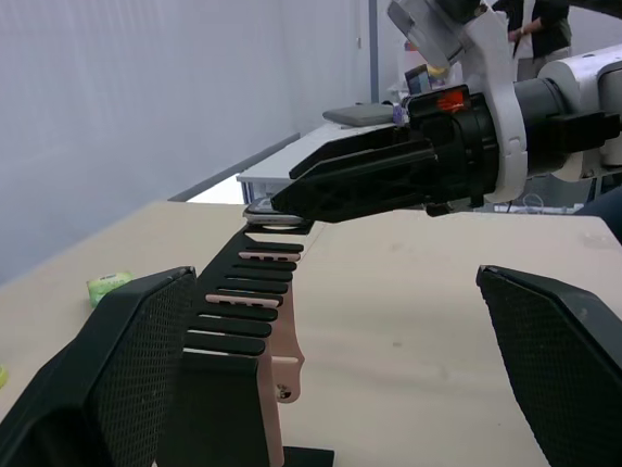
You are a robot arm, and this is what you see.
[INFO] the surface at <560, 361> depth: 71 mm
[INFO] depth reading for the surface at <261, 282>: 186 mm
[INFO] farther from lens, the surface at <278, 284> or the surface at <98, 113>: the surface at <98, 113>
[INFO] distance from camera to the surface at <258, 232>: 227 mm
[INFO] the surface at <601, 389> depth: 62 mm
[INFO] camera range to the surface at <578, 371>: 67 mm
